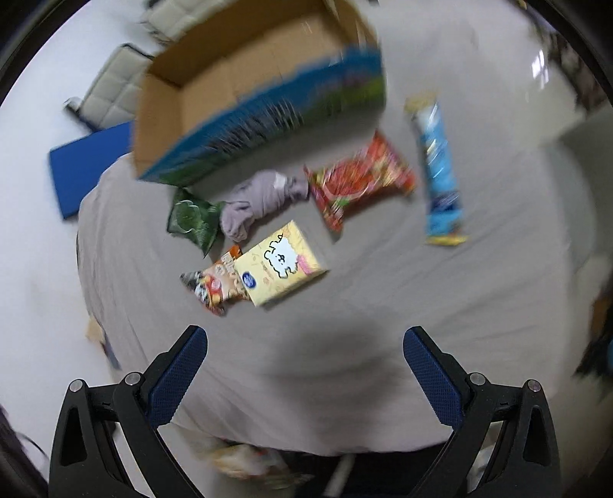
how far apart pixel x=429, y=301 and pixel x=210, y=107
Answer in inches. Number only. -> 19
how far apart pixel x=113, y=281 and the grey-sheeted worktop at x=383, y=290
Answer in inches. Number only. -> 27
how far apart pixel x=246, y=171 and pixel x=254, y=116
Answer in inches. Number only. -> 4
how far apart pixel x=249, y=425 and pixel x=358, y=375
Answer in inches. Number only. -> 11
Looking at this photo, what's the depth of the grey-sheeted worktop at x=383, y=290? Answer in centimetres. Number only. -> 28
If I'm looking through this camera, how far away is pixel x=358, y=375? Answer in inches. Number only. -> 12
